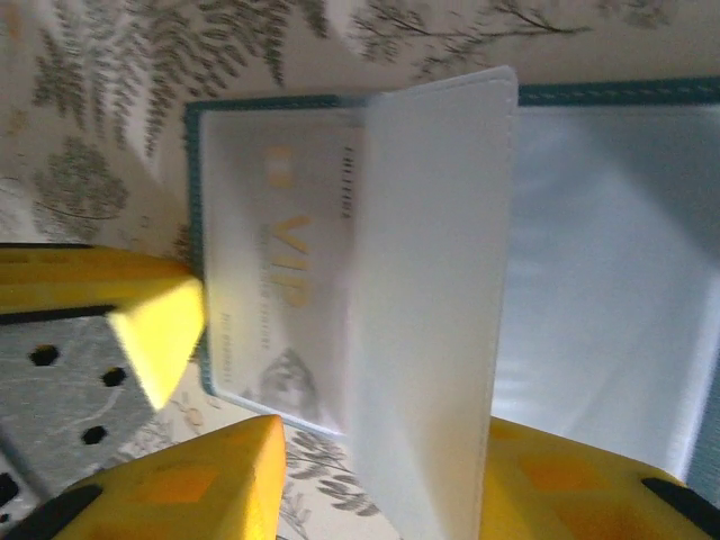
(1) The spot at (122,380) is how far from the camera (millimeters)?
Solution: The spot at (122,380) sits about 118 millimeters away.
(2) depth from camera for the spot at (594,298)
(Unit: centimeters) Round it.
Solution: I'd say 9 centimeters.
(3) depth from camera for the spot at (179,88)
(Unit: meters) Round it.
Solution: 0.15 meters or so.
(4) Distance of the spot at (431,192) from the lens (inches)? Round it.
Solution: Roughly 4 inches from the viewpoint.
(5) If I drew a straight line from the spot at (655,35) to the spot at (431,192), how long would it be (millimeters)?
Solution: They're about 55 millimeters apart.
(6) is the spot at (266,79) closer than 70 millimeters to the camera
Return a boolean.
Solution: False
